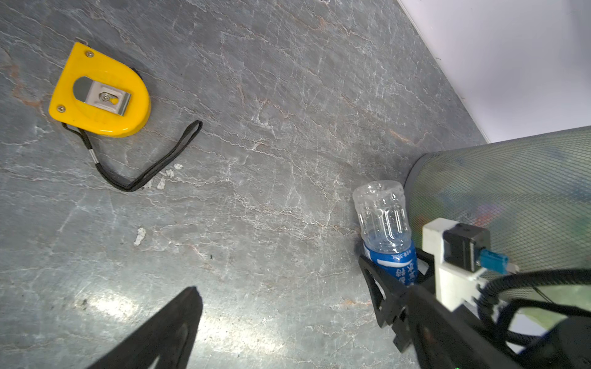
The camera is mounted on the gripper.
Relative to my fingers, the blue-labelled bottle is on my right.
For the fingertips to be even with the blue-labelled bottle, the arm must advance 145 millimeters.
